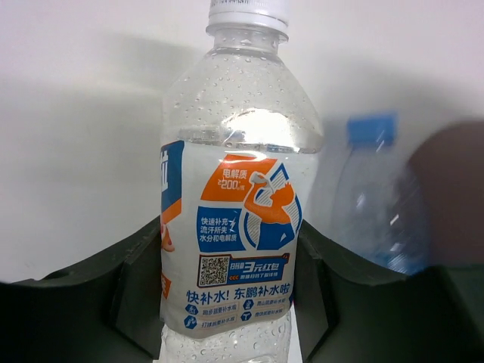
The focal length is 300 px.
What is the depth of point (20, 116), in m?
0.19
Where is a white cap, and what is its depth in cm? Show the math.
Position in the image: (265, 13)
Edge pixels: (209, 17), (288, 17)
Span in pixels = 288 - 209 = 79 px
Actual span ≈ 2.9 cm
Depth = focal length × actual span / span in pixels = 300 × 2.9 / 79 = 11.0 cm
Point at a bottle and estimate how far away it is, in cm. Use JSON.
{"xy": [243, 130], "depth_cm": 9.4}
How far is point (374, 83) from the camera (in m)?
0.23
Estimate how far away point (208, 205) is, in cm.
9.3
